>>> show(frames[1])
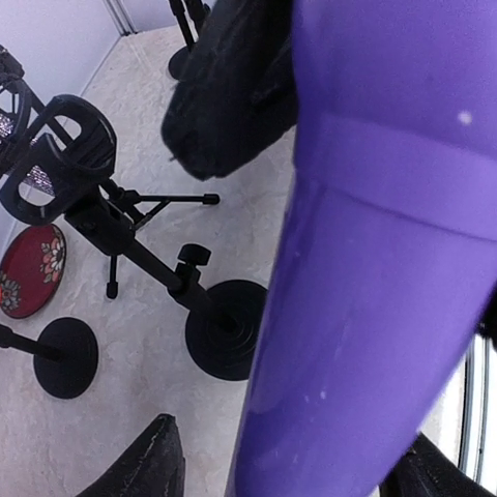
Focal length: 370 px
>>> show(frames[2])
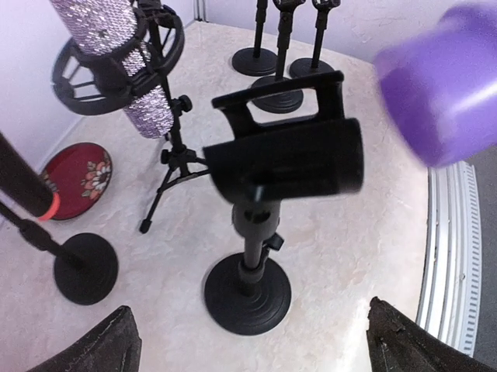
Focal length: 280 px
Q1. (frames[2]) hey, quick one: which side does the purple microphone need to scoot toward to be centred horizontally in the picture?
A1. Right.

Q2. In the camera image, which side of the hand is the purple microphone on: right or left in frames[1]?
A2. Right.

